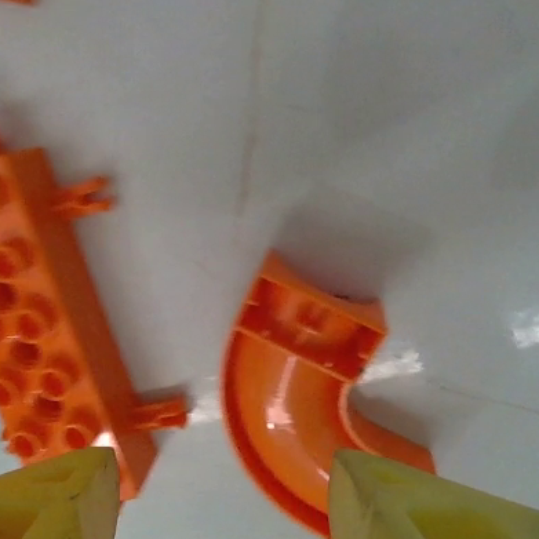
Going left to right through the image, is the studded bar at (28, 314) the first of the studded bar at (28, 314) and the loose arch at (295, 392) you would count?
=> yes
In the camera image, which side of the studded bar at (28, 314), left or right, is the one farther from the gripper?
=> left
